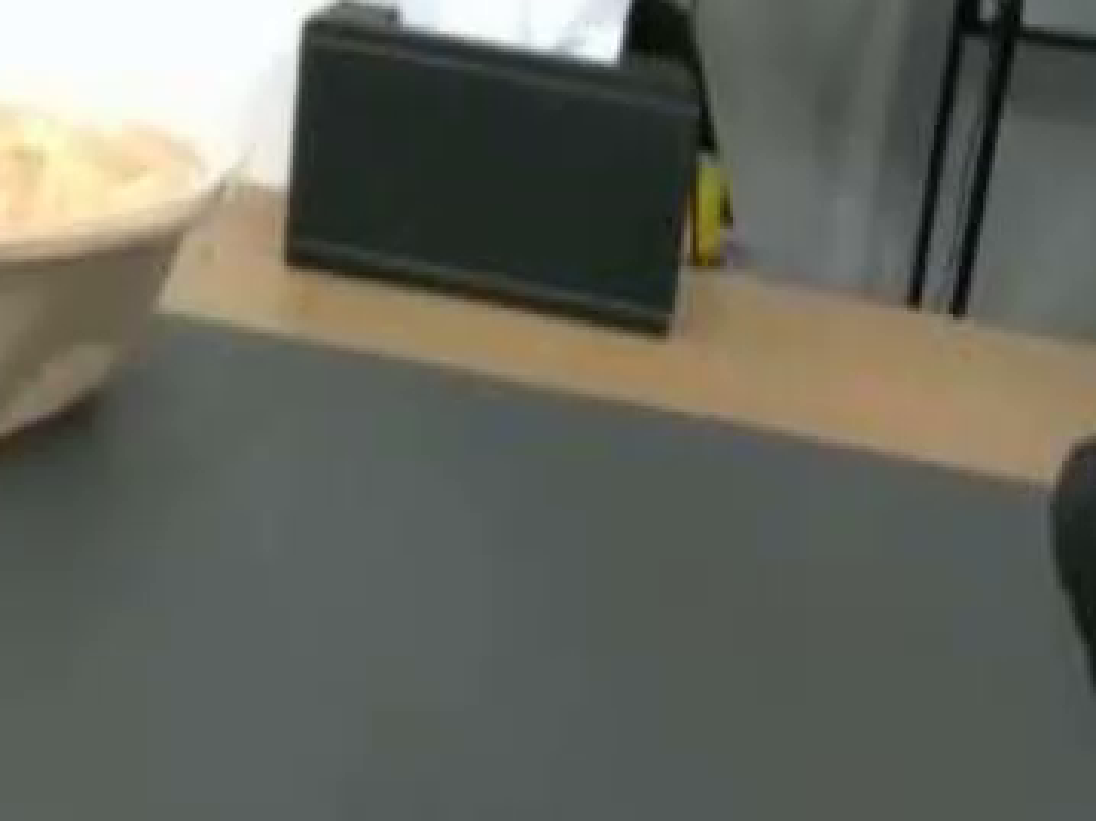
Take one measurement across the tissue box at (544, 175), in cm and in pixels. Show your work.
Physical span ≈ 19.2 cm
Endpoints: (298, 130), (688, 202)
Span in pixels = √((688 - 298)² + (202 - 130)²) = 397 px
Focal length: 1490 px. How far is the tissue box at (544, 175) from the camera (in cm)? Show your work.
Depth = focal length · physical span / span in pixels = 1490 · 19.2 / 397 = 72.1 cm
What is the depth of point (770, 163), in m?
3.056
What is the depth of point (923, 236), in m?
2.763
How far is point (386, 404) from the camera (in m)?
0.598
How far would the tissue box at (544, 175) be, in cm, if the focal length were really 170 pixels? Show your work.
Depth = focal length · physical span / span in pixels = 170 · 19.2 / 397 = 8.2 cm
